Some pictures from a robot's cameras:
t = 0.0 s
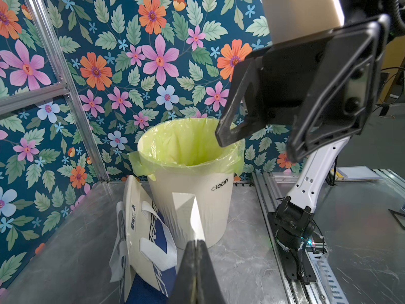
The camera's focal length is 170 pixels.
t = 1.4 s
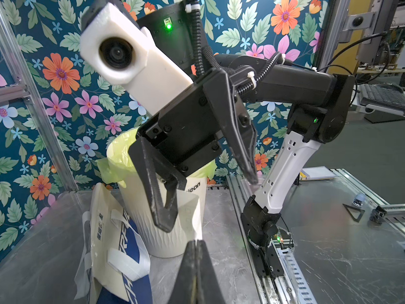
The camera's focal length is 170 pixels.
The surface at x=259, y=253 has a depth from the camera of 0.506 m.
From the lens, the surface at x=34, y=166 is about 0.596 m away.
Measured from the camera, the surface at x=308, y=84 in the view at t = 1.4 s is 0.303 m away.
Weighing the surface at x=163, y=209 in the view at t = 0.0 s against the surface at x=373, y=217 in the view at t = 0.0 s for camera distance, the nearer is the surface at x=163, y=209 in the view at t = 0.0 s.
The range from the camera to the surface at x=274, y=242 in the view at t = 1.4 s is 0.550 m.
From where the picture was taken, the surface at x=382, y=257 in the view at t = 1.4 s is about 0.510 m away.
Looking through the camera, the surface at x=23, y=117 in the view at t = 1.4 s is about 0.563 m away.
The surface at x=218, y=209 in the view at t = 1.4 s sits 0.666 m from the camera.
